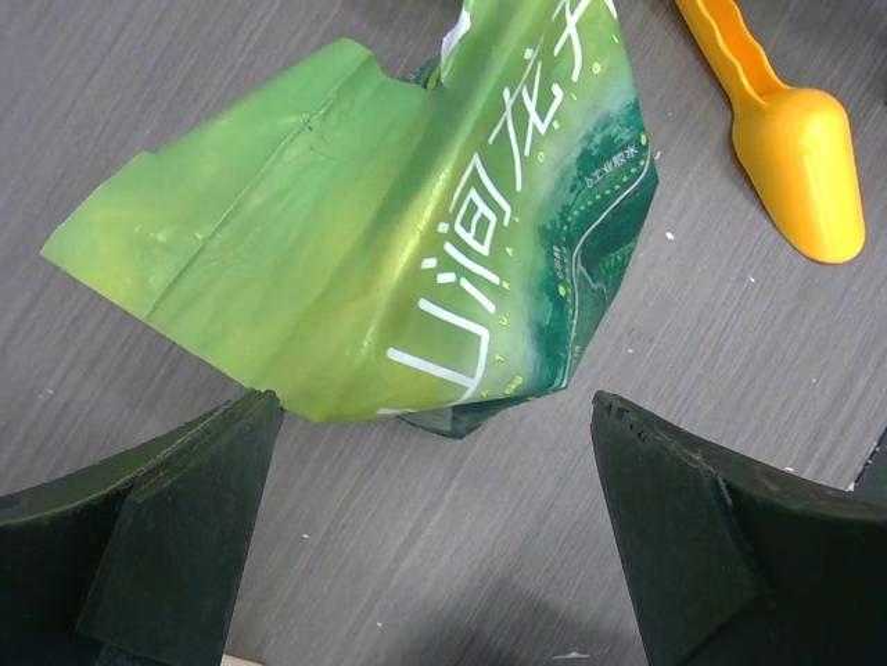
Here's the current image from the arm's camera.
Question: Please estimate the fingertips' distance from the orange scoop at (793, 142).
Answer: 0.308 meters away.

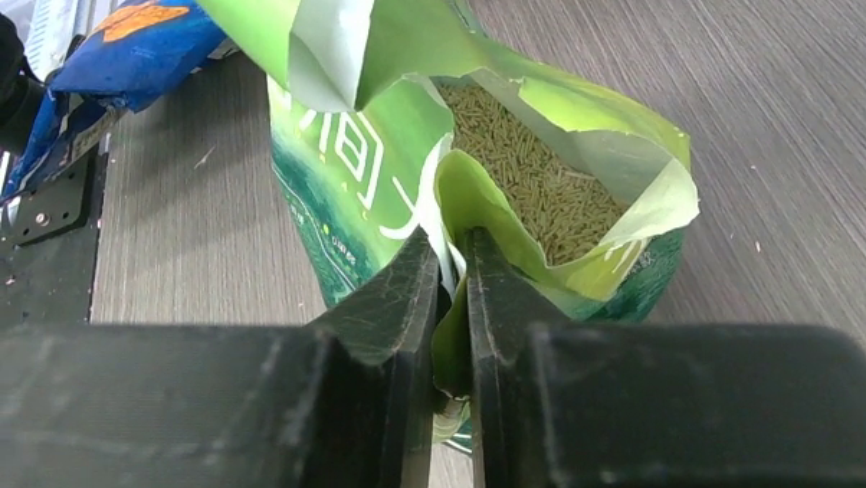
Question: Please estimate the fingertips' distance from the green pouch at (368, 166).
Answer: 0.037 meters away.

